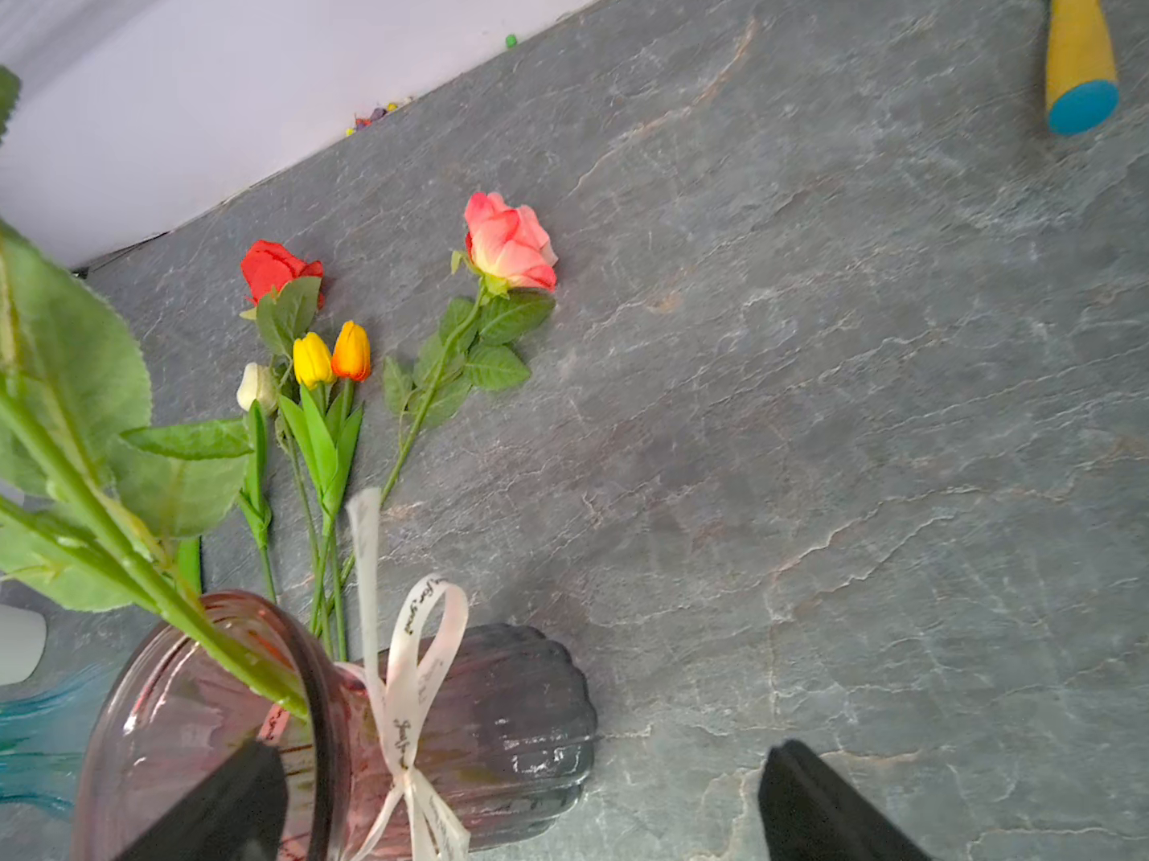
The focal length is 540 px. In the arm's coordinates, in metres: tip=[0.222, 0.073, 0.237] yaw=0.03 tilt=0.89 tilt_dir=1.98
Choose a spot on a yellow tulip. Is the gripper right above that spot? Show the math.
Yellow tulip: pixel (349, 359)
Spot straight below the gripper: (694, 712)
Error right in the picture ~ -0.245 m
Error up in the picture ~ 0.242 m
Picture right, in the arm's axes = (cos(yaw), sin(yaw)) = (cos(0.03), sin(0.03)) = (1.000, 0.030)
Picture up, in the arm's axes = (-sin(yaw), cos(yaw)) = (-0.030, 1.000)
Move = error right * picture right + error up * picture up = -0.245 * (1.000, 0.030) + 0.242 * (-0.030, 1.000) = (-0.252, 0.235) m
Goal = tip + move = (0.222, 0.073) + (-0.252, 0.235) = (-0.030, 0.308) m
Distance to move = sqrt((-0.252)**2 + 0.235**2) = 0.345 m
Lined up (within 0.02 m)? 0.345 >= 0.02, so no
